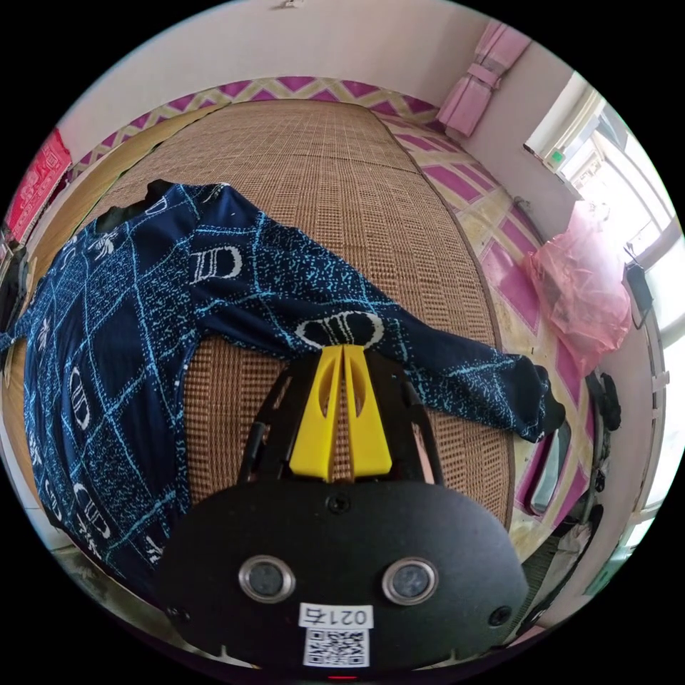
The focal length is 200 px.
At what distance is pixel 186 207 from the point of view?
0.18 meters

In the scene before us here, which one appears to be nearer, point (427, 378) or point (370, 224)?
point (427, 378)

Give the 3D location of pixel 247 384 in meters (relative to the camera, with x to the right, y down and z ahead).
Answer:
(-0.084, 0.032, 0.160)

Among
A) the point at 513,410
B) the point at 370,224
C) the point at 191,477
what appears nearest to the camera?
the point at 191,477

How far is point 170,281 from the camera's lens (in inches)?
6.19

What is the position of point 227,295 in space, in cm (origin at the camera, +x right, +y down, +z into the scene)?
(-10.5, -4.6, 16.0)

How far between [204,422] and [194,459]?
37 mm

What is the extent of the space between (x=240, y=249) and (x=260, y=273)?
38 millimetres

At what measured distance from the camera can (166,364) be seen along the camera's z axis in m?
0.14

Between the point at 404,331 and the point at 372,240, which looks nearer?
the point at 404,331

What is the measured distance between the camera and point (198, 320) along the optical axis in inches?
5.92

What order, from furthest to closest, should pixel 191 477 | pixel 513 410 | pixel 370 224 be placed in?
1. pixel 370 224
2. pixel 513 410
3. pixel 191 477

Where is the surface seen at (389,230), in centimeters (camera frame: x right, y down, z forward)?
(6.2, -16.2, 25.0)

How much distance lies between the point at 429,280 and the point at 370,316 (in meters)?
0.12

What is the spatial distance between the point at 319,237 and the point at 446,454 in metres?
0.27

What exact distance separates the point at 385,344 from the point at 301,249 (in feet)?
0.42

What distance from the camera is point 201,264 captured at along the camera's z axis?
167 millimetres

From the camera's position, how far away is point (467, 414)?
0.575ft

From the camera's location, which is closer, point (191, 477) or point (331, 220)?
point (191, 477)

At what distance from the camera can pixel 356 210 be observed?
25.2cm

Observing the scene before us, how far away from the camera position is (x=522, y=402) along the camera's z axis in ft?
0.59

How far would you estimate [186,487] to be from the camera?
0.12m

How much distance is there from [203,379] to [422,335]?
199mm
